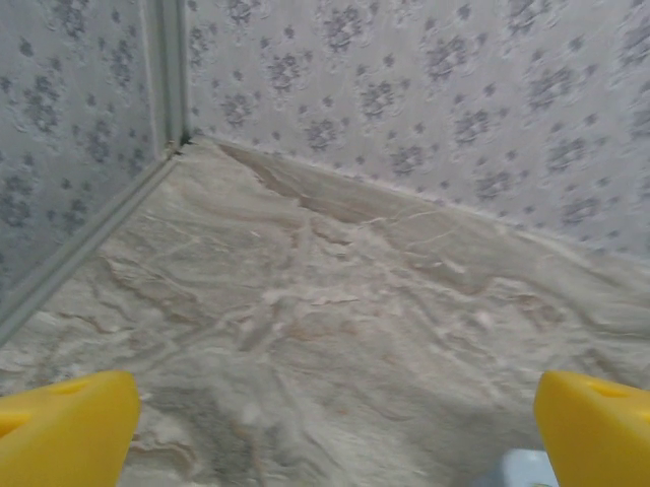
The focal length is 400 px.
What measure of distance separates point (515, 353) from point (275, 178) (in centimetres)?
31.7

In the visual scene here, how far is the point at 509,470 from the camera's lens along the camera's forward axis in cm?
20.8

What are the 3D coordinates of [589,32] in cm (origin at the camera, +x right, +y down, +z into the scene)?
(25.8, -20.4, 38.1)

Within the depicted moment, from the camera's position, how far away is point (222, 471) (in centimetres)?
24.8

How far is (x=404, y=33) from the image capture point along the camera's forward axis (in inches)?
16.39

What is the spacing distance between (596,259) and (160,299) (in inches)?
19.80

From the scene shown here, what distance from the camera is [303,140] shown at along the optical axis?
51.7cm

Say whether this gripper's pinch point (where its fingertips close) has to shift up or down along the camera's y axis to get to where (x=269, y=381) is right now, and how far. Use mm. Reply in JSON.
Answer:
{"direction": "down", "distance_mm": 68}

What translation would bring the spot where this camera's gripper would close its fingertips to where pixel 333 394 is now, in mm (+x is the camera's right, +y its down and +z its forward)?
(6, 79, 206)

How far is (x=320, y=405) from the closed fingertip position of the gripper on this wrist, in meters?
0.214

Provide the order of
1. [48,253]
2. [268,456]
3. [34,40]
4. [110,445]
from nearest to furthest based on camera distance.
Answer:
1. [110,445]
2. [268,456]
3. [34,40]
4. [48,253]

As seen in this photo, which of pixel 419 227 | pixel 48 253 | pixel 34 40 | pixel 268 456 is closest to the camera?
pixel 268 456

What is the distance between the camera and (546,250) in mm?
483

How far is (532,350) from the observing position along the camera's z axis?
36.6 cm

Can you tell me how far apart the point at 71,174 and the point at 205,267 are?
0.192 metres

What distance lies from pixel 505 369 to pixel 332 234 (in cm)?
20.8

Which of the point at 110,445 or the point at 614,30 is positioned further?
the point at 614,30

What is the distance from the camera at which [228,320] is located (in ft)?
1.071

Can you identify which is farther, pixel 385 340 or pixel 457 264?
pixel 457 264

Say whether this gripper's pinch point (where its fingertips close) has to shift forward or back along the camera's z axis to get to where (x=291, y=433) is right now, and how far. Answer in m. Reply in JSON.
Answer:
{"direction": "forward", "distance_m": 0.179}

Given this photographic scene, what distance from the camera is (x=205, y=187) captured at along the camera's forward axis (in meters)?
0.443

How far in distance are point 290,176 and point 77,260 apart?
0.249 metres

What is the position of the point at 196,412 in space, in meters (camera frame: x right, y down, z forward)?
(-0.086, 0.115, 0.269)

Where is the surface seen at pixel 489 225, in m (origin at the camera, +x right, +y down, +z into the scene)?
(0.207, -0.022, 0.496)

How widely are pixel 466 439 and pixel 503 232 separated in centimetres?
27.9

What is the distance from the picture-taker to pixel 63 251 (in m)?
0.345
